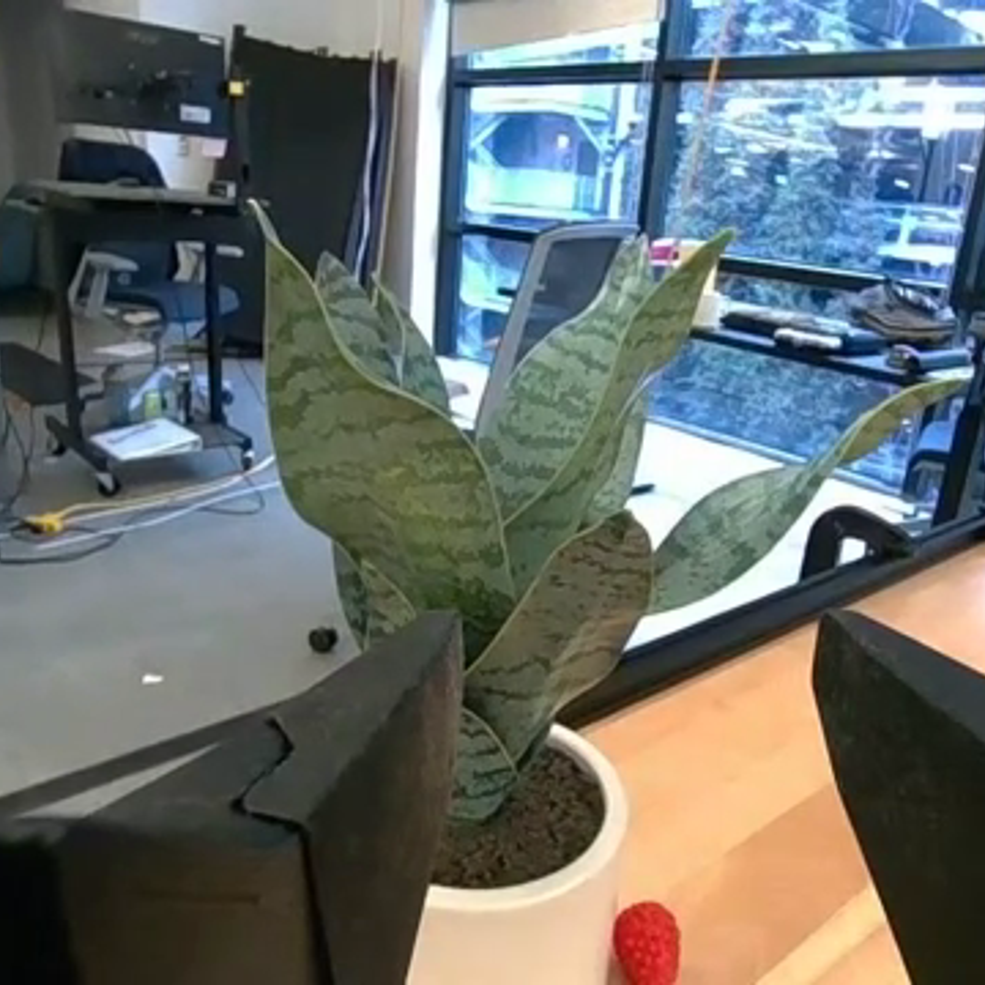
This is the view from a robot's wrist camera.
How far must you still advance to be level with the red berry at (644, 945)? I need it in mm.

Still 137 millimeters.

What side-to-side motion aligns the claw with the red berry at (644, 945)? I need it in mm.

Probably 19 millimeters right.

